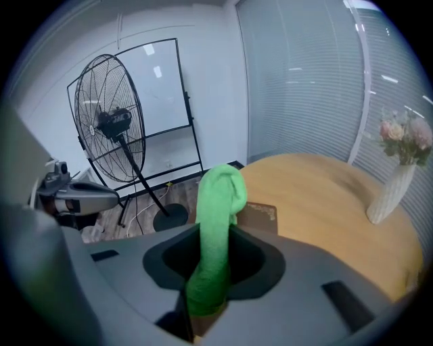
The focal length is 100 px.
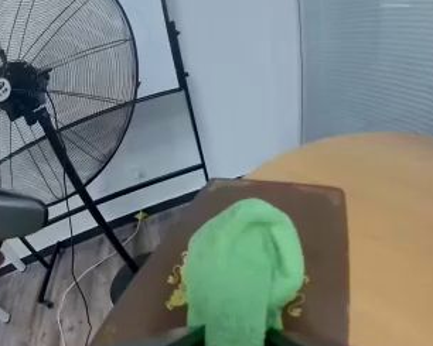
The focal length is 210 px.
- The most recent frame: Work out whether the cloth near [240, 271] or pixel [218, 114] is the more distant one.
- pixel [218, 114]
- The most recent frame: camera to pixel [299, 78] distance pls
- 1269mm
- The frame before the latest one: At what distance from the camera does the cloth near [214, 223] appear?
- 92mm
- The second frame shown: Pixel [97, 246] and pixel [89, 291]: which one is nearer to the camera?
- pixel [89, 291]
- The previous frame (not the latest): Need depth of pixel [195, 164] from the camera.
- 1201mm
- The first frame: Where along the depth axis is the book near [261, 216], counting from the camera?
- 167mm
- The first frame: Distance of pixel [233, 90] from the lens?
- 1164mm
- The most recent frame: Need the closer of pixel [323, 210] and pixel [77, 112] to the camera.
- pixel [323, 210]
